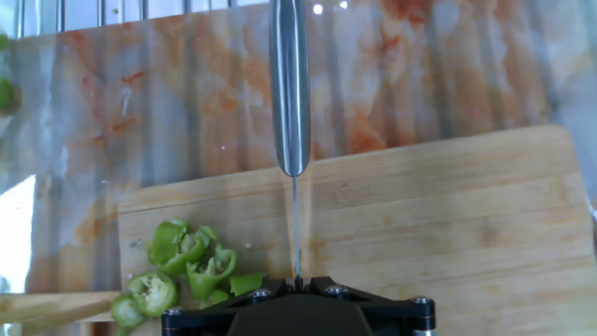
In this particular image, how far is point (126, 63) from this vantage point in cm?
36.8

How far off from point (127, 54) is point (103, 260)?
0.177m

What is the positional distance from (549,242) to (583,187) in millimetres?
46

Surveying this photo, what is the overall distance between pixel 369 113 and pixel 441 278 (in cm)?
13.5

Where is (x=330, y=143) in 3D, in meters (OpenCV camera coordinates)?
(0.022, -0.025, 0.334)

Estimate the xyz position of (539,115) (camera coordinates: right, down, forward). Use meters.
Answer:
(0.179, -0.044, 0.319)

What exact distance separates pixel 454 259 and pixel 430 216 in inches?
1.30

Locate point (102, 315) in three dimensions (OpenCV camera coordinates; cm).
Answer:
(-14.8, 10.4, 31.2)

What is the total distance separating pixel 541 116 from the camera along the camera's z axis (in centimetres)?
31.8

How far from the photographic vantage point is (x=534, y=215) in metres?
0.292

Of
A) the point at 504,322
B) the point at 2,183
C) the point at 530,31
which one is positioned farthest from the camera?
the point at 2,183

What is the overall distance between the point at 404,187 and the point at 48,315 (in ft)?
0.806

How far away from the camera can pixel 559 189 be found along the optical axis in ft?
0.961

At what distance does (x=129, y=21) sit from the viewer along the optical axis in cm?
37.5

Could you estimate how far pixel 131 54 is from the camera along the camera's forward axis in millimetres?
369

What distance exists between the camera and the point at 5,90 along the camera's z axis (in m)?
0.367

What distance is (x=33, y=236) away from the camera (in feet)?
1.150

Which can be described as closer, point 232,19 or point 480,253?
point 480,253

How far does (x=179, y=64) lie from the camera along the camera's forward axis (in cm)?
36.2

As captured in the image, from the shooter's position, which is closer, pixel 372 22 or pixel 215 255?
pixel 215 255

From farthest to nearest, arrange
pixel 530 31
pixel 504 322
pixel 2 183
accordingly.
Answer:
pixel 2 183
pixel 530 31
pixel 504 322

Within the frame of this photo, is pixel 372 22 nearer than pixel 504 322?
No

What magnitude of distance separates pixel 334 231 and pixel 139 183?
16.6cm
